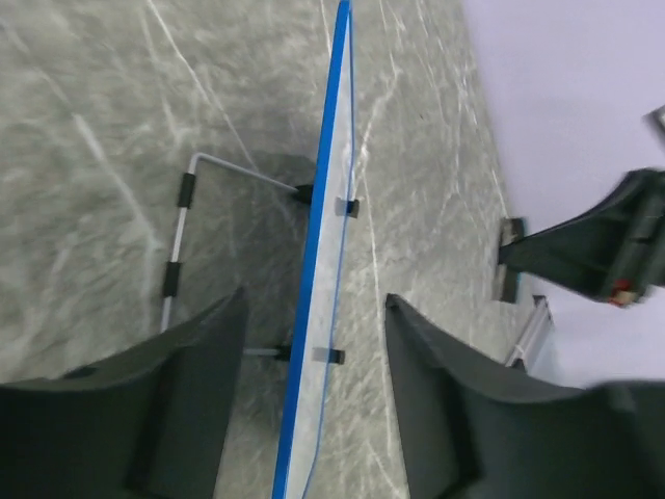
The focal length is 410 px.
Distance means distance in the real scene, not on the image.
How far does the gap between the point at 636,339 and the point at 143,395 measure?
0.971 meters

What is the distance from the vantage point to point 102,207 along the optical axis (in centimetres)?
27.3

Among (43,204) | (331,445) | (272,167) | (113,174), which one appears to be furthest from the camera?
(331,445)

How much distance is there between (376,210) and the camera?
47.9cm

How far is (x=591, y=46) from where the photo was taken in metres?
0.627

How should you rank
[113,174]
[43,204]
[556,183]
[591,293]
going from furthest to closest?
[556,183] > [591,293] > [113,174] > [43,204]

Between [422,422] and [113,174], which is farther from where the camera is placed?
[113,174]

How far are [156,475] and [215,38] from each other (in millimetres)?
351

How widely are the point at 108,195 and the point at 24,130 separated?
5.9 cm

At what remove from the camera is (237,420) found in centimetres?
33.7

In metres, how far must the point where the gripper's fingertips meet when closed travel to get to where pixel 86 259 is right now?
0.193

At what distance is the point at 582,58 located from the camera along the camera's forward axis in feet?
2.100

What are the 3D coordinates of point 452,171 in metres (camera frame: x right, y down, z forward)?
(0.184, -0.123, 0.615)

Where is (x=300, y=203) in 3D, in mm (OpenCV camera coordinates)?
(-30, -48, 399)

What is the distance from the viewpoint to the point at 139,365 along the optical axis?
0.261 feet

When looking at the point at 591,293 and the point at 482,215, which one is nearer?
the point at 591,293

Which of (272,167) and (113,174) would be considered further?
(272,167)

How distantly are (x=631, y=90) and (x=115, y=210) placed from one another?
28.87 inches

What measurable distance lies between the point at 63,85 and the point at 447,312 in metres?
0.505

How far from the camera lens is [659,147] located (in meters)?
0.629

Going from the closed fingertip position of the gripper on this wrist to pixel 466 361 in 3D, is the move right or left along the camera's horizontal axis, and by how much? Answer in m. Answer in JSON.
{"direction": "right", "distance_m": 0.034}

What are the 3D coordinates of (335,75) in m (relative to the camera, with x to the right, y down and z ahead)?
(0.002, -0.088, 0.202)

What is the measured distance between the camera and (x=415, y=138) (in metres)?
0.545

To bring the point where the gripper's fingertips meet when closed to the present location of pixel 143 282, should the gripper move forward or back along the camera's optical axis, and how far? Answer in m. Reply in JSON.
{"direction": "forward", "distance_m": 0.140}

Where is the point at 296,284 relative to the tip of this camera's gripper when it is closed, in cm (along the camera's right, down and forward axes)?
(-2.7, 1.3, 24.0)

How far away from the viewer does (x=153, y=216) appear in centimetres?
29.6

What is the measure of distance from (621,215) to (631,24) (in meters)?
0.480
